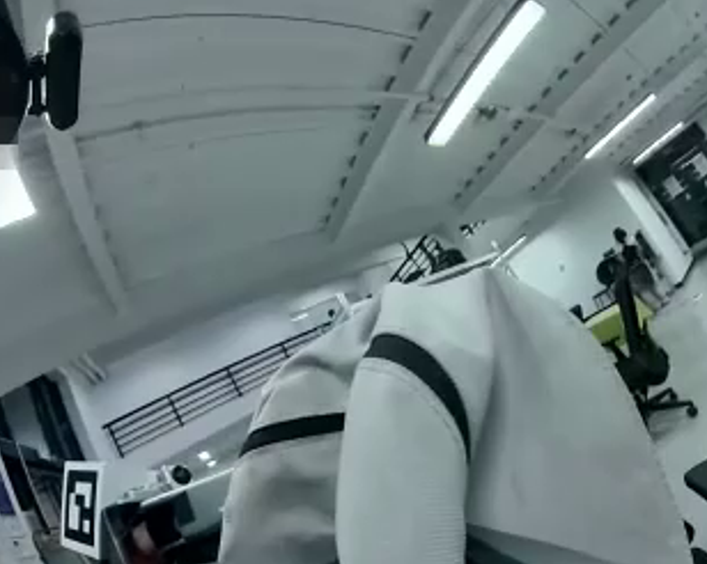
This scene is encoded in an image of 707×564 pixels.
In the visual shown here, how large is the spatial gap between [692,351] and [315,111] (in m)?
3.679

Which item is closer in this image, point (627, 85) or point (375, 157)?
point (375, 157)

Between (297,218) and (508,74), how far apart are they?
226.8 centimetres

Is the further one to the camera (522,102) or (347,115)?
(522,102)

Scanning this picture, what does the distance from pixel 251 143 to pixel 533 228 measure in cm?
453.6

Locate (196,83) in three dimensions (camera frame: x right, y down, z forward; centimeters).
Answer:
(-83.6, -103.9, 174.5)

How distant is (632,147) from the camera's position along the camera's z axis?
15.608 ft

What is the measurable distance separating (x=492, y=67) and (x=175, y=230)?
2417mm

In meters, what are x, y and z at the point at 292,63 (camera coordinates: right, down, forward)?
(-0.377, -1.241, 1.917)

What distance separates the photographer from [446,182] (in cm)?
405.5

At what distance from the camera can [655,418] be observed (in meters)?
1.724

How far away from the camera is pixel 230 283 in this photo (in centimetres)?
309.5

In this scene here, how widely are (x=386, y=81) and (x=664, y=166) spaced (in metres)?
5.549

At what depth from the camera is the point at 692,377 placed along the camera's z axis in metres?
1.822

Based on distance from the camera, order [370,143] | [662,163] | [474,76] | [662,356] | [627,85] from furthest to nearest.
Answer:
[662,163]
[627,85]
[370,143]
[474,76]
[662,356]

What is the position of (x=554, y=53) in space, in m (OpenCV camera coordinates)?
(1.683, -2.191, 2.661)

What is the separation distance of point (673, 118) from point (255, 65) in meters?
6.241

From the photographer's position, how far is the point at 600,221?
14.814 feet

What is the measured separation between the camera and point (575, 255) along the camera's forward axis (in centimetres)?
468.1

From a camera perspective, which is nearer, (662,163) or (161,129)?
(161,129)

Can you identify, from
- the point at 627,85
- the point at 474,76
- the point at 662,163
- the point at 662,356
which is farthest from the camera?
the point at 662,163

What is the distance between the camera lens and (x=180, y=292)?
287.6 cm

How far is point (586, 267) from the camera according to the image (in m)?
4.532
